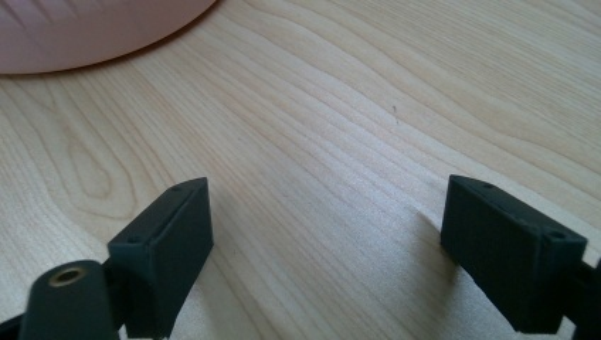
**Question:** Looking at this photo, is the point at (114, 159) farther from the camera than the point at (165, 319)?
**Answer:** Yes.

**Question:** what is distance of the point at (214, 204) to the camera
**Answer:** 111 mm.

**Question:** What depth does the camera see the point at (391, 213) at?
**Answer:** 109 mm.

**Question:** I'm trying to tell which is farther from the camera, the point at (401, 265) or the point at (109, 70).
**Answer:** The point at (109, 70).

